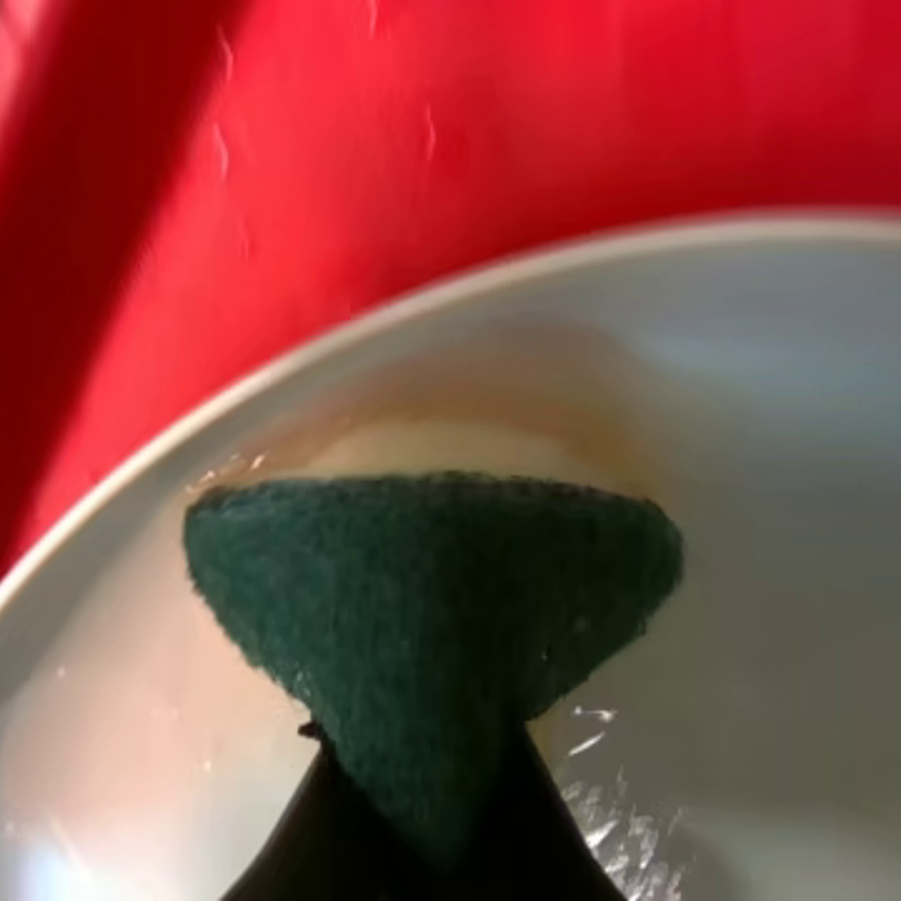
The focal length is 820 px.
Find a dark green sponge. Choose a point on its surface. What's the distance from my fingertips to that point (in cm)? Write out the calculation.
Where the fingertips would meet: at (424, 739), depth ≈ 9.5 cm
Dark green sponge: at (426, 596), depth ≈ 6.9 cm
Forward = object depth − fingertip depth = 6.9 − 9.5 = -2.6 cm
Right of the fingertips ≈ 0.0 cm
Down from the fingertips ≈ -2.2 cm
Straight-line distance = √(forward² + right² + down²) = √((-2.6)² + 0.0² + (-2.2)²) = 3.4 cm
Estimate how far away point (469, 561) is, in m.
0.069
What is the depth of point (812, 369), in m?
0.086
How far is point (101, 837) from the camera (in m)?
0.096
